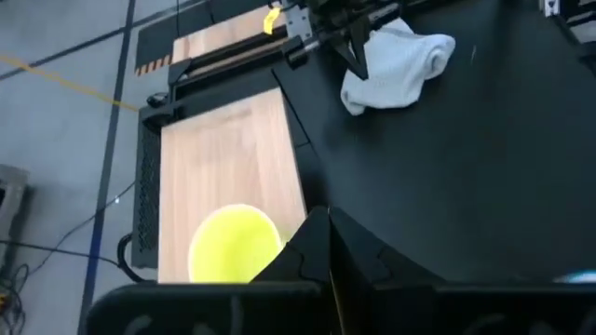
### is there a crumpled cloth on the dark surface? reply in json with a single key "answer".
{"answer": "yes"}

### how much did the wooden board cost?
can't tell from the photo

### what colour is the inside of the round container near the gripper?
bright yellow

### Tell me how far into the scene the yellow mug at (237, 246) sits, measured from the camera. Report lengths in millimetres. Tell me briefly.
About 319 mm from the camera.

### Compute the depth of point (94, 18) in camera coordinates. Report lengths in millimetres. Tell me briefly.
2583 mm from the camera.

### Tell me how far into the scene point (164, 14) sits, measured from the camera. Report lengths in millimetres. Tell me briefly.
The camera is 2291 mm from point (164, 14).

